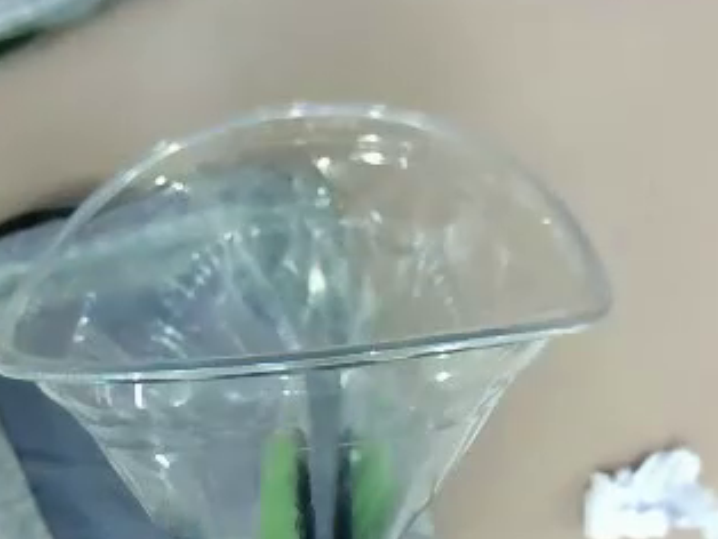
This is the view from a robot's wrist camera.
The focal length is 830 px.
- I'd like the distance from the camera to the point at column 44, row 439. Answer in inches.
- About 15.6 inches from the camera.
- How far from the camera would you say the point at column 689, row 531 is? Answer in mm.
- About 470 millimeters.
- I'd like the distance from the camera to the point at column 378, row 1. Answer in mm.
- Close to 351 millimeters.
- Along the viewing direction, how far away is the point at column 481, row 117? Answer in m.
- Depth: 0.373 meters.
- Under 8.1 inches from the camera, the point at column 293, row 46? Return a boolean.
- False
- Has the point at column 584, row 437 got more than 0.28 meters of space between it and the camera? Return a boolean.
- True
